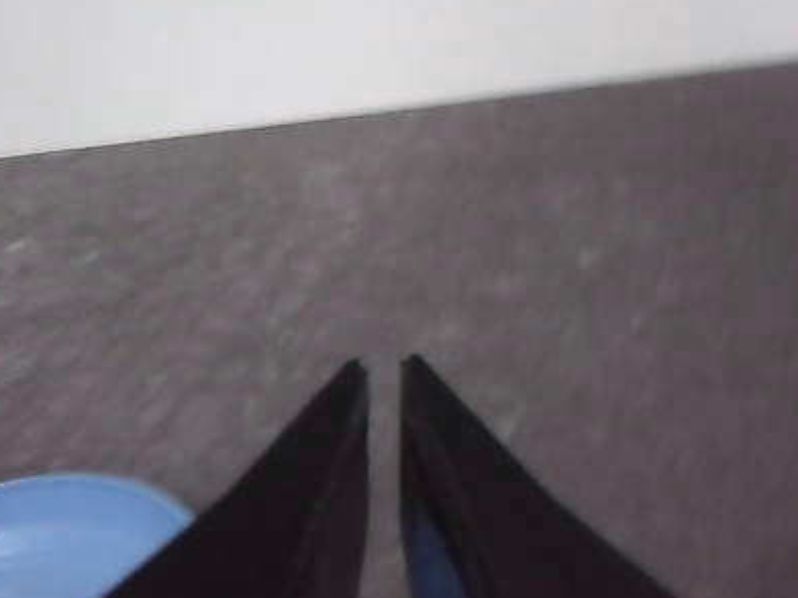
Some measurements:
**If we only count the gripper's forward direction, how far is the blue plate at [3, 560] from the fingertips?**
~17 cm

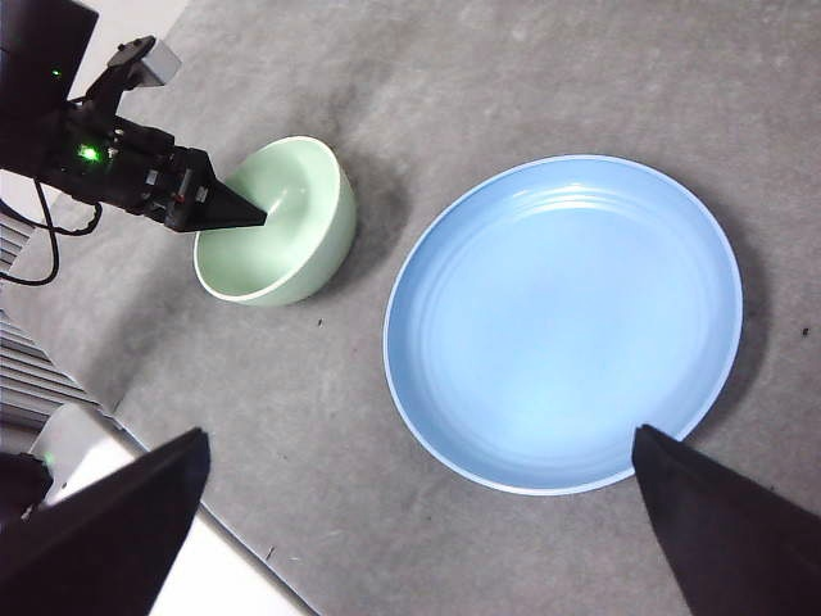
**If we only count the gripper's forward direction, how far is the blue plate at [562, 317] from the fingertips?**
~21 cm

